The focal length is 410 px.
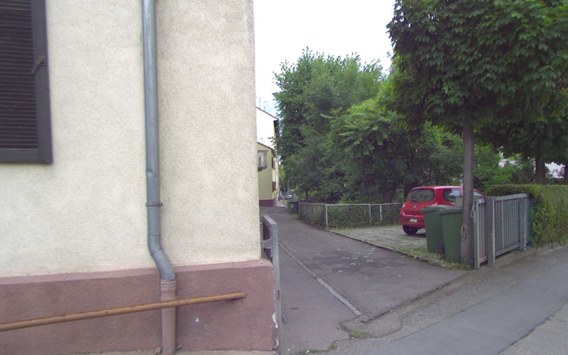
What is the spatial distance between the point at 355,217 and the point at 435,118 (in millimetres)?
9952

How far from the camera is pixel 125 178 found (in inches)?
131

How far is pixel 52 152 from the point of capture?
320 cm

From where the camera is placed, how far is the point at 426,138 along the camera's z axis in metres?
18.0

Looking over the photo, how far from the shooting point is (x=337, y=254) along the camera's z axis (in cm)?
978

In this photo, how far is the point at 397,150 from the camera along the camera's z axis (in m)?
18.3

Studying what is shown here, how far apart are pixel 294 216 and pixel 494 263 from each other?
20454mm

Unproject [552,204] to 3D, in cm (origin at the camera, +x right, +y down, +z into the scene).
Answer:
(637, 63, 947)

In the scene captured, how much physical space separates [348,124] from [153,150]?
15553 mm

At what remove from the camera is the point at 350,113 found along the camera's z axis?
743 inches

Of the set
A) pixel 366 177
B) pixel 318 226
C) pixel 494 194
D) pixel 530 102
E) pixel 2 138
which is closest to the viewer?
pixel 2 138

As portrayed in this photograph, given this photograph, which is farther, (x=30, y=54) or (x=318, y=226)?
(x=318, y=226)

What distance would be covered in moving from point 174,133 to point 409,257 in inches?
261

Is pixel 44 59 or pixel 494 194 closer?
pixel 44 59

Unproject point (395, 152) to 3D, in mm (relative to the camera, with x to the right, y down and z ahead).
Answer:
(5044, -1072, 18454)

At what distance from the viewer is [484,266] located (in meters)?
7.06

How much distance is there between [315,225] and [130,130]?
15.3 m

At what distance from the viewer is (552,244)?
33.1ft

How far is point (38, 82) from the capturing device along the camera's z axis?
125 inches

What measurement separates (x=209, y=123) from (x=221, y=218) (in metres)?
0.77

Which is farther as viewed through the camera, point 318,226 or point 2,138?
point 318,226

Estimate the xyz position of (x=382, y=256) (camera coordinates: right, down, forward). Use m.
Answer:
(2.23, 1.70, 9.08)

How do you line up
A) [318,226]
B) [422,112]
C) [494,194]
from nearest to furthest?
[422,112] < [494,194] < [318,226]
